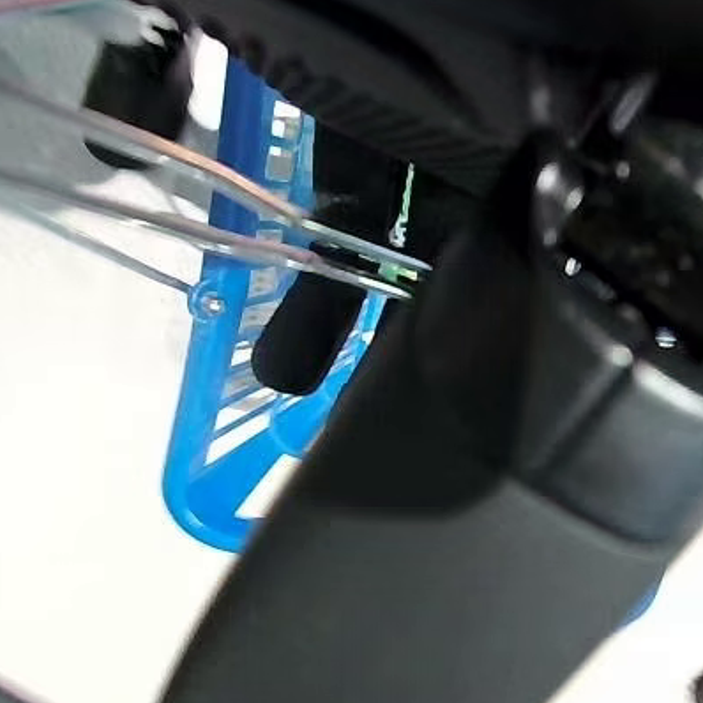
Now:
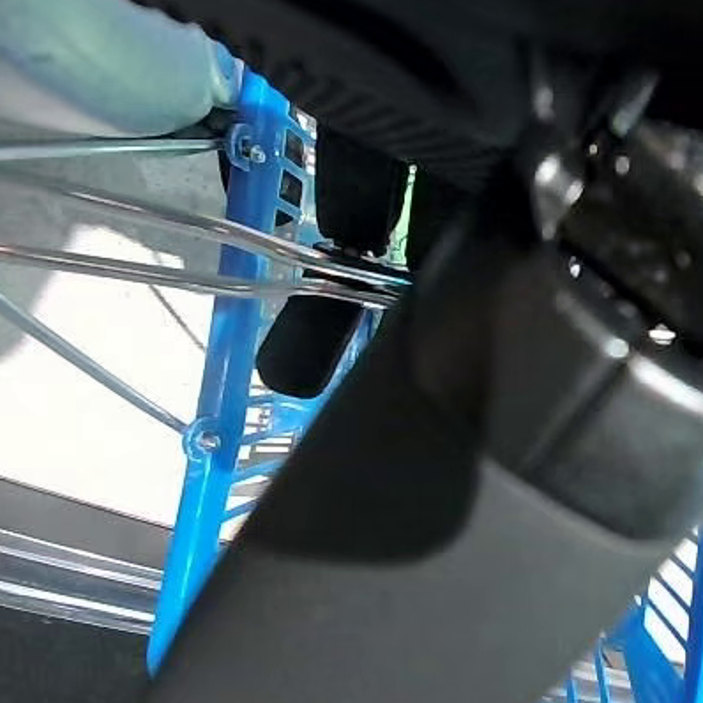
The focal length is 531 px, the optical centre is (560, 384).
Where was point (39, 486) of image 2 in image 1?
out of view
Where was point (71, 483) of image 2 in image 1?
out of view
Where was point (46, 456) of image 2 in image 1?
out of view
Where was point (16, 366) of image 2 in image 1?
out of view
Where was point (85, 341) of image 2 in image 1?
out of view
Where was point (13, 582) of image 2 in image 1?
out of view
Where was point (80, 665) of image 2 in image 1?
out of view
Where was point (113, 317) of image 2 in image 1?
out of view
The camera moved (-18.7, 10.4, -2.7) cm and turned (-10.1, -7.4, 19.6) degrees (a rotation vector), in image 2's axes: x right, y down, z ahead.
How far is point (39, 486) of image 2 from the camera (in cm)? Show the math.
Match in image 1: out of view, so can't triangulate
Estimated depth ≈ 45.4 cm
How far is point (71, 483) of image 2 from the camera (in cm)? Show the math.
Match in image 1: out of view, so can't triangulate
Estimated depth ≈ 46.3 cm
